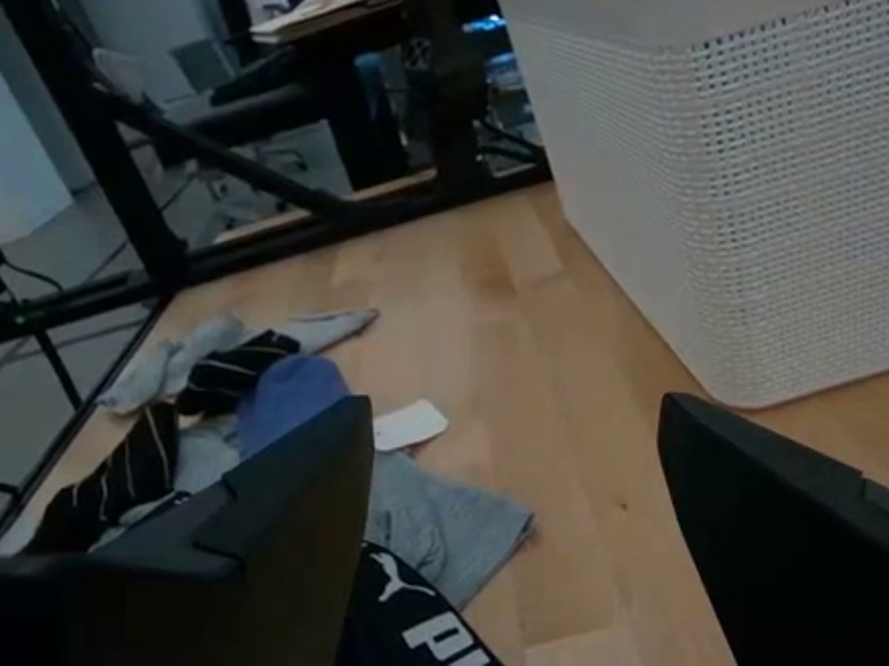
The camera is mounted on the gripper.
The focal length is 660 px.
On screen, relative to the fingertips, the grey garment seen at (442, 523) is lower.
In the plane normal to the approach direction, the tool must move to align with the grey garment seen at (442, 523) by 2 centimeters to the left and 17 centimeters down.
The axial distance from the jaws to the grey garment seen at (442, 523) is 18 centimeters.
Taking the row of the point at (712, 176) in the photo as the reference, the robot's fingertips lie below it.
